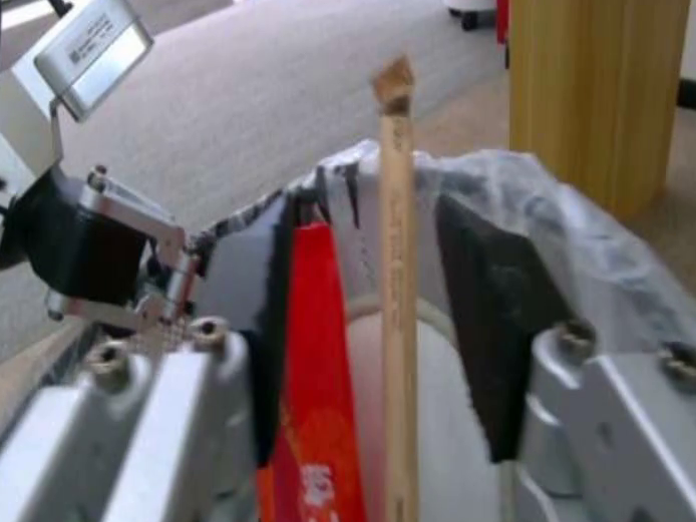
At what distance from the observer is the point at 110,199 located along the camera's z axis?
0.587 ft

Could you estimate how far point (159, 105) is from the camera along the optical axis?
1826 millimetres

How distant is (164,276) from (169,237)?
0.01 m

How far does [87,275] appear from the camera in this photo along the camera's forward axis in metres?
0.18

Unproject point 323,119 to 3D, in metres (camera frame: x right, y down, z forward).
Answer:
(-0.076, -0.320, 1.449)

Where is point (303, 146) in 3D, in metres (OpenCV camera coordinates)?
(-0.127, -0.241, 1.349)

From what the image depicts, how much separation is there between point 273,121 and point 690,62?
3.533 ft

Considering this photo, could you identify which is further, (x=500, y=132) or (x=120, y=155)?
(x=120, y=155)

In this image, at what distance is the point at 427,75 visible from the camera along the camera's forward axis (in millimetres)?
1538

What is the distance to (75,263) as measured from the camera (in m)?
0.17

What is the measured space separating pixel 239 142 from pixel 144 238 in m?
1.30

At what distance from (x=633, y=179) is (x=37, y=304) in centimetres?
112.2

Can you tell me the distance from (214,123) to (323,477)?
1527mm

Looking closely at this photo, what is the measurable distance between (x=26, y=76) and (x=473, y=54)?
1575 mm

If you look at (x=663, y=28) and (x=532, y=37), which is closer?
(x=532, y=37)

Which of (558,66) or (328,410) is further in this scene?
(558,66)

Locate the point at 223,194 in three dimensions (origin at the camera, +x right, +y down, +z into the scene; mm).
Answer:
(-319, -127, 1220)

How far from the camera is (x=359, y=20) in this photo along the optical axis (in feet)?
6.97

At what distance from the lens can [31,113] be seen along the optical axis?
176 mm

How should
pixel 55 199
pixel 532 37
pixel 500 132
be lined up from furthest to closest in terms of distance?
pixel 500 132
pixel 532 37
pixel 55 199

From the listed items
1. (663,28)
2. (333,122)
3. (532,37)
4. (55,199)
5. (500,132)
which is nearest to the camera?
(55,199)

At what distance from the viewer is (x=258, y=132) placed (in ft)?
4.83

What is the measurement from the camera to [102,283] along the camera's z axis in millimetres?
182
